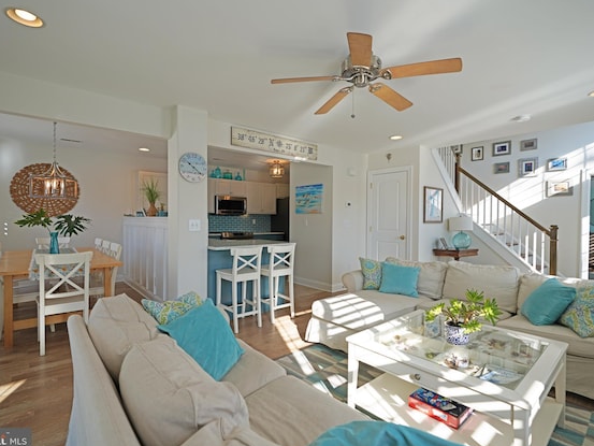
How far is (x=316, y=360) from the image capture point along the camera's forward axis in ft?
8.83

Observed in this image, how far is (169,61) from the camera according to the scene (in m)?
2.43

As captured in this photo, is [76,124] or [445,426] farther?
[76,124]

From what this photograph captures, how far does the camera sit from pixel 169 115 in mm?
3487

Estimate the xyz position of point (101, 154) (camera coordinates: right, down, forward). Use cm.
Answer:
(-355, -125, 566)

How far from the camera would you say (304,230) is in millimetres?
5737

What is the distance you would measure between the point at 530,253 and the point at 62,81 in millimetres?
6780

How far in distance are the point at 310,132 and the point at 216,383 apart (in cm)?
380

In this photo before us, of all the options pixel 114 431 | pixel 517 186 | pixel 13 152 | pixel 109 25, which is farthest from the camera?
pixel 517 186

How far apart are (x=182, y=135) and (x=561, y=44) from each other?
11.0ft

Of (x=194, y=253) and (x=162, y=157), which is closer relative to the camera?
(x=194, y=253)

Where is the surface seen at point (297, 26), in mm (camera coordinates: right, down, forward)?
(1, -1238, 1945)

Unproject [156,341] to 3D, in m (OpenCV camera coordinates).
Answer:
(-0.53, 0.45, 1.18)

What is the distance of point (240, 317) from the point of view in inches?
149

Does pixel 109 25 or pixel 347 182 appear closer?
pixel 109 25

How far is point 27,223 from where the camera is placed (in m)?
3.23

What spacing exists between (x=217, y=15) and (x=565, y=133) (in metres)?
6.56

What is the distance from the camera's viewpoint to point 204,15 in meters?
1.87

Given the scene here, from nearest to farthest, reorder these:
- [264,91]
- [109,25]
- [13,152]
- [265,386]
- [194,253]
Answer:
[265,386], [109,25], [264,91], [194,253], [13,152]

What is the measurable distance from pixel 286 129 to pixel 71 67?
2.32 meters

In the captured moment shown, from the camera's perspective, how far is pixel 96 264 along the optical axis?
3.25 meters

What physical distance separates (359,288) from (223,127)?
253 centimetres

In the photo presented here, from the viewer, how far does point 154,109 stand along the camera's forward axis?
3428 millimetres
